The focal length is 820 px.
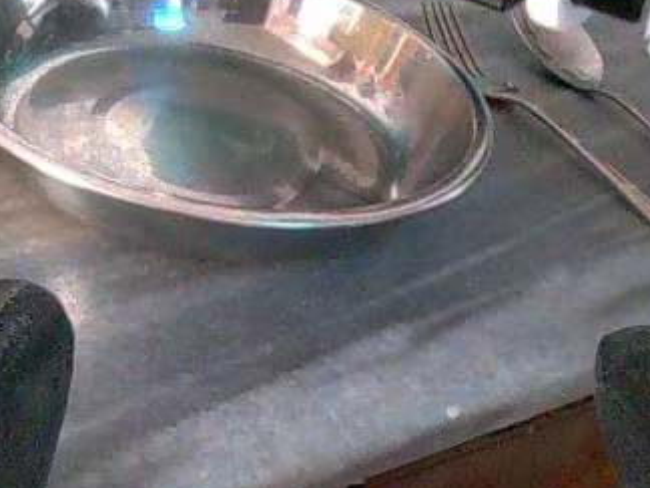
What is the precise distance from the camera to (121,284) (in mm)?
193

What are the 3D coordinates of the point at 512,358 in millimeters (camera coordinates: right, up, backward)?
(48, -30, -211)

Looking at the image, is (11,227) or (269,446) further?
(11,227)

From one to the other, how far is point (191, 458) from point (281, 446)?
20 millimetres

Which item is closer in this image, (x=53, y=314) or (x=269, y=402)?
(x=53, y=314)

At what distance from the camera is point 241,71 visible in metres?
0.28

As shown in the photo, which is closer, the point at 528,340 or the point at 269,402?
the point at 269,402

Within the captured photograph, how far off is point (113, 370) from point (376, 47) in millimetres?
164

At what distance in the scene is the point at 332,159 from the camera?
263 mm

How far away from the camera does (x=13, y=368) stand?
0.256ft

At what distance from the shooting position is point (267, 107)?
272mm

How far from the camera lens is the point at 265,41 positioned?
290 mm

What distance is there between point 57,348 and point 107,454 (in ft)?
0.23

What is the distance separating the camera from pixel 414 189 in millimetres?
252

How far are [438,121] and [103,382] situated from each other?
146mm

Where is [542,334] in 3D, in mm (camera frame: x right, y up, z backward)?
(58, -24, -221)

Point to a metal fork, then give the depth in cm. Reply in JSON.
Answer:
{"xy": [574, 141], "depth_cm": 30.8}

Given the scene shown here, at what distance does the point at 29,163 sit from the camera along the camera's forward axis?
181 millimetres
